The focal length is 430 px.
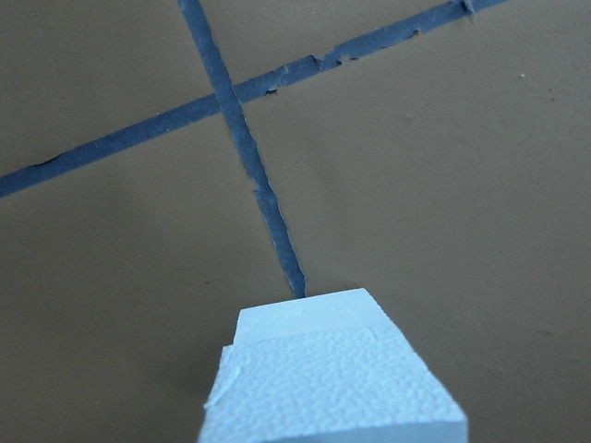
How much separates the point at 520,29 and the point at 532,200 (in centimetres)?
8.6

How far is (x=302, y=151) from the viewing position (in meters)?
0.21

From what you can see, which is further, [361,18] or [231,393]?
[361,18]

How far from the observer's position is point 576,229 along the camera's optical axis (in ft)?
0.70

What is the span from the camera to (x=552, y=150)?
213mm

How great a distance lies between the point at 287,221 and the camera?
214mm

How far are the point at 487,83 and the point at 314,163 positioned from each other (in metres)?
0.09

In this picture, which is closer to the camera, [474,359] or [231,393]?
[231,393]

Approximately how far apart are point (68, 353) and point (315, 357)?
0.15 meters

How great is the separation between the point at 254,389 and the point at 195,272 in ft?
0.34

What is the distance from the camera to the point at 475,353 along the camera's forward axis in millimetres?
215

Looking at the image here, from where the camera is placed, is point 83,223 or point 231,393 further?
point 83,223

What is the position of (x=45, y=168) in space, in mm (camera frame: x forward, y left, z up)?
(215, 125, 28)

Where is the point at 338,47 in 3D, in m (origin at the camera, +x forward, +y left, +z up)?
(0.213, -0.021, 0.088)

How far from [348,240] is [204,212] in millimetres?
73

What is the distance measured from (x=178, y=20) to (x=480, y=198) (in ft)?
0.57

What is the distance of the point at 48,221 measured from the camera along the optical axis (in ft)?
0.70

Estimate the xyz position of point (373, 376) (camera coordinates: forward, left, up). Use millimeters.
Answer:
(121, -22, -43)

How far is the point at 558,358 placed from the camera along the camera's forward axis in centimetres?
21.4

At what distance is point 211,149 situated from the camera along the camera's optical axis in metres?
0.21

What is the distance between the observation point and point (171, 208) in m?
0.21
